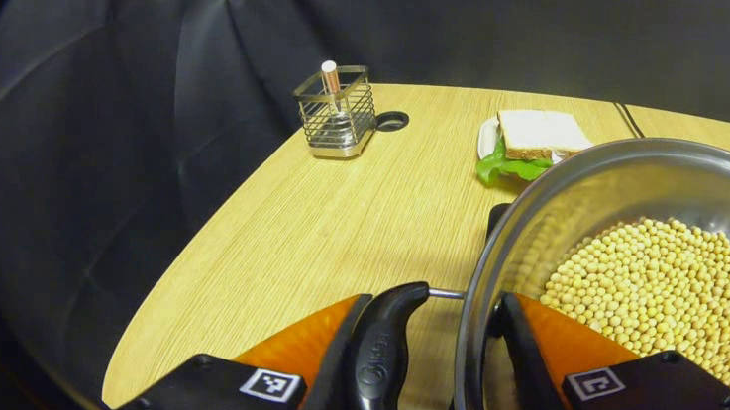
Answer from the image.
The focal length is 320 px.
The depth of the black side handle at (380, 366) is 95 millimetres.
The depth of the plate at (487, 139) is 376 millimetres.
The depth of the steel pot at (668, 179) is 139 millimetres.
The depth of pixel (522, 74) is 464 millimetres.
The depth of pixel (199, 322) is 257 millimetres.
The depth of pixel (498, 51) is 447 millimetres.
